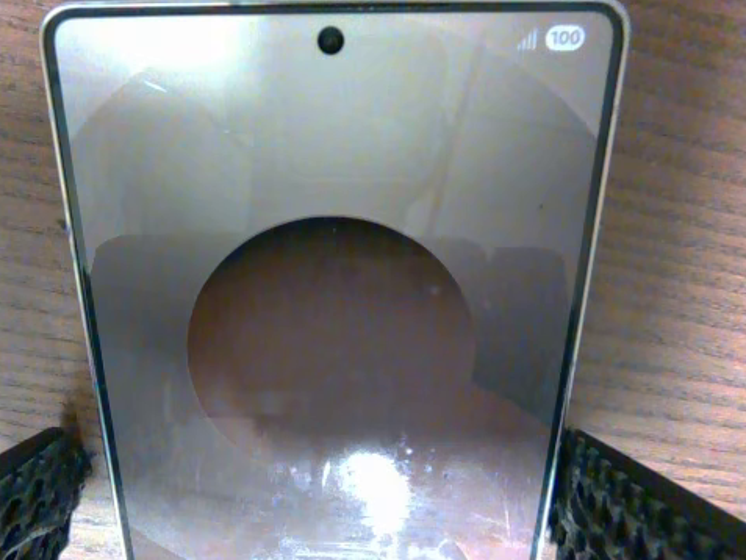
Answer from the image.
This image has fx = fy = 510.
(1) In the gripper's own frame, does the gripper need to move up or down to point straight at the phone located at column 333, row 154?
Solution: up
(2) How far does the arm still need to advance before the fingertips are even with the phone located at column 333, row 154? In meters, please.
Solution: around 0.006 meters
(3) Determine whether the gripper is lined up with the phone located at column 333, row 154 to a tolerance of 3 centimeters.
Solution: no
